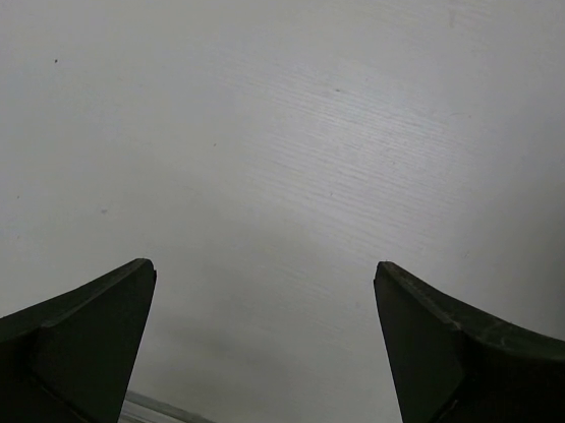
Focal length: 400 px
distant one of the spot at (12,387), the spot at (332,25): the spot at (332,25)
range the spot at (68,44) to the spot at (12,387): 34.5 cm
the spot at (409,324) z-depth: 11.0 cm
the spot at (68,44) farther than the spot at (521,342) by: 26.3 cm
